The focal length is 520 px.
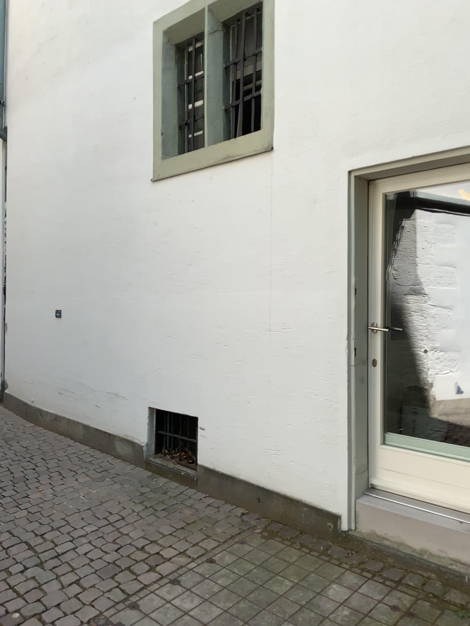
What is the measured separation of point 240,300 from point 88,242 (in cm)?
204

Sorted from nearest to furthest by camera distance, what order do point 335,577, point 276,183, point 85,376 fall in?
point 335,577 → point 276,183 → point 85,376

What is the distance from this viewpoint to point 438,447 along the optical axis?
114 inches

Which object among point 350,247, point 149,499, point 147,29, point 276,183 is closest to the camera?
point 350,247

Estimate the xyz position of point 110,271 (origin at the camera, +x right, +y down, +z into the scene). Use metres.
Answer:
(-1.12, -0.35, 4.63)

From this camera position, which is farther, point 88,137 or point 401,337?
point 88,137

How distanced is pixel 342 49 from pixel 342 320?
61.4 inches

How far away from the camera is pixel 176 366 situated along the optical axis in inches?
158

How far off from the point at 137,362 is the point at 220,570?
6.55ft

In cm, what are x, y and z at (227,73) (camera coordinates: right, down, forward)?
(-6, -175, 384)

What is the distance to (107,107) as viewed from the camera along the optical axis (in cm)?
470

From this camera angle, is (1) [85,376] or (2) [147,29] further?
(1) [85,376]

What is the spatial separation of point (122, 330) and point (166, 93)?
201 cm

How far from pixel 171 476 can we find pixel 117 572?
1.23 metres

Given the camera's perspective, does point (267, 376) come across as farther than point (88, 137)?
No

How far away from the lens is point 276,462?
333cm

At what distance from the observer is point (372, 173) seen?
2904mm

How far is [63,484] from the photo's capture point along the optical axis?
3.93 m

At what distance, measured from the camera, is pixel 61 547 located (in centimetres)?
306

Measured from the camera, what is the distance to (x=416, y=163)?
8.86 feet

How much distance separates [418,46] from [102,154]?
2989 mm

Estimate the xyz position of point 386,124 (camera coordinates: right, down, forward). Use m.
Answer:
(0.81, -1.00, 2.80)

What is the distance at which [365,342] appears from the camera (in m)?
3.06
